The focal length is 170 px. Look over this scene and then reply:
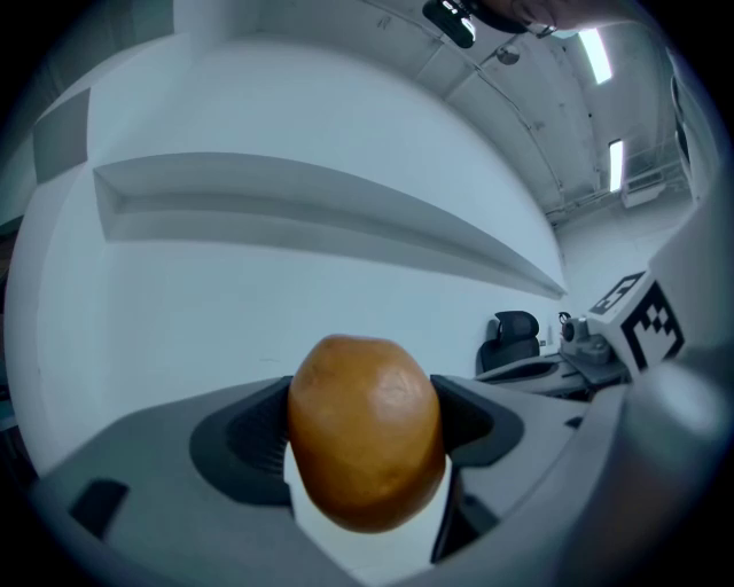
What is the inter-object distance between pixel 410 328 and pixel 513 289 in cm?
101.7

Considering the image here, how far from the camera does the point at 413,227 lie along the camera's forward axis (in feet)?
2.061

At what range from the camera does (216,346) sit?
327 mm

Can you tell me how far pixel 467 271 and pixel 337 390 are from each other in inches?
34.49

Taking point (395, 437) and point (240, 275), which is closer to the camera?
point (395, 437)

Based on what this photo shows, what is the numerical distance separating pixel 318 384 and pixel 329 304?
0.404 metres

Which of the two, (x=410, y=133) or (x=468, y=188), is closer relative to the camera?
(x=410, y=133)

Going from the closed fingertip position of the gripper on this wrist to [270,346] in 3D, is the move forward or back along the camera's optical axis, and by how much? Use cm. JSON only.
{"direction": "forward", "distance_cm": 27.3}

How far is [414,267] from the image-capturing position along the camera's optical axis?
0.618 metres

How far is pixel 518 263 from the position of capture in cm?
95.1

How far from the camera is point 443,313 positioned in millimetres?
647

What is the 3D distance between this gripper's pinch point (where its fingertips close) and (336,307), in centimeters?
37.3

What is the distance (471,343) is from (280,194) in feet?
3.061

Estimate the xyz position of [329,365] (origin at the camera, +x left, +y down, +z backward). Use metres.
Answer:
(0.017, 0.033, -0.075)

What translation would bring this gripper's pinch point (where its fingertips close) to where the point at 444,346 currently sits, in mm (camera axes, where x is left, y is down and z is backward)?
(-291, 157, -513)

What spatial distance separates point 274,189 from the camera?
40.0 cm

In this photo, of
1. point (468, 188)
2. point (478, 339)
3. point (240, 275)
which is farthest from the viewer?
point (478, 339)

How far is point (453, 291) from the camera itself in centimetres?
69.6

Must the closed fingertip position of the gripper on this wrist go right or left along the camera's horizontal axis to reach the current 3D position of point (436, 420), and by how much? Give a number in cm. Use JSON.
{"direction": "right", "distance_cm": 2.6}

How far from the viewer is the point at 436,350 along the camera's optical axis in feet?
1.977

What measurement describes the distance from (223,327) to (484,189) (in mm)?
1222

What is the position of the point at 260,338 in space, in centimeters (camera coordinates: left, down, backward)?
(26.0, 11.3, -37.7)

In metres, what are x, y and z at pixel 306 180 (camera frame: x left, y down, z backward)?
(0.154, -0.287, -0.384)

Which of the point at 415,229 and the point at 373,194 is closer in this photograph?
the point at 373,194

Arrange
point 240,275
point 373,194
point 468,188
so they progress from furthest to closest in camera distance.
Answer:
point 468,188
point 373,194
point 240,275

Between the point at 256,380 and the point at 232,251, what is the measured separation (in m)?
0.330

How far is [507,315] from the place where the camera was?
2.524ft
